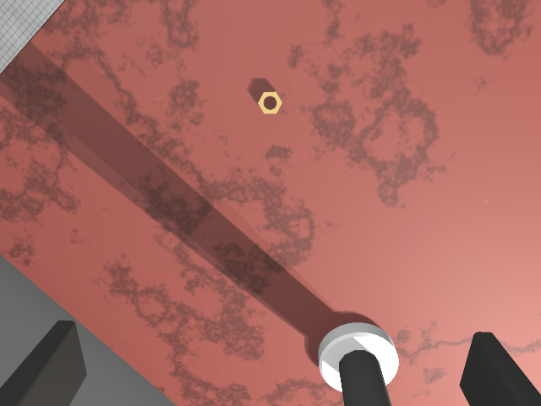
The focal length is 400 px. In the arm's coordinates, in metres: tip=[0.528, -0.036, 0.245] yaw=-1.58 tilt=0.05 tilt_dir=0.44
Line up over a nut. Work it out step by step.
Nut: at (265, 108)
Where the gripper would land: (285, 124)
Gap right in the image ~ -0.018 m
Gap up in the image ~ 0.016 m
Image right, in the arm's axes = (cos(yaw), sin(yaw)) = (cos(-1.58), sin(-1.58)) = (-0.009, -1.000)
Image up, in the arm's axes = (-sin(yaw), cos(yaw)) = (1.000, -0.009)
Move = gap right * image right + gap up * image up = -0.018 * (-0.009, -1.000) + 0.016 * (1.000, -0.009) = (0.016, 0.018) m
Goal = tip + move = (0.528, -0.036) + (0.016, 0.018) = (0.544, -0.018) m
Distance to move = sqrt(0.016**2 + 0.018**2) = 0.024 m
Lined up to begin with (within 0.02 m)? 0.024 >= 0.02, so no
